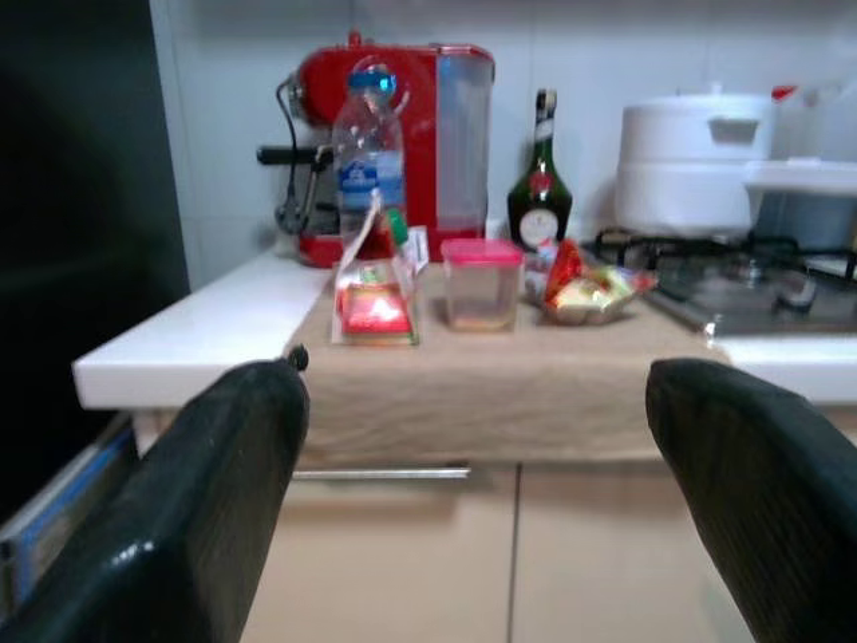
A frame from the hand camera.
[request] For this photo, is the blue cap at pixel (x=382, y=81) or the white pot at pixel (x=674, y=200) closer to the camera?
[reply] the blue cap
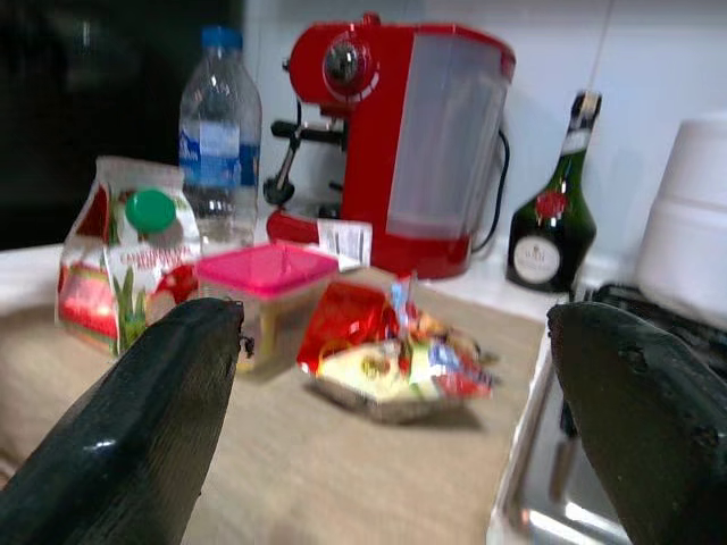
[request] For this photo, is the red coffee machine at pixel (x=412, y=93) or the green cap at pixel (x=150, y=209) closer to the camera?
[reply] the green cap
